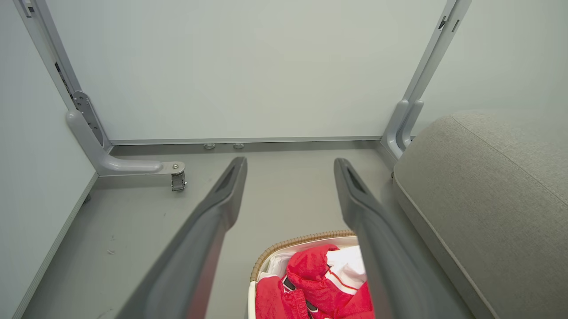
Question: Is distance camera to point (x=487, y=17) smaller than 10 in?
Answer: No.

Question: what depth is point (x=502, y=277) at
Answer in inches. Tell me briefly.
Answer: It's 14.5 in away.

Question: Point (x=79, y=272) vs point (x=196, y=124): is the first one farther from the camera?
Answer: No.

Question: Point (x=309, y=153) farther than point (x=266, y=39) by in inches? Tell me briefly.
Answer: Depth difference is 12.3 in.

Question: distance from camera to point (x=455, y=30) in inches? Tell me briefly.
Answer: Approximately 24.8 in.

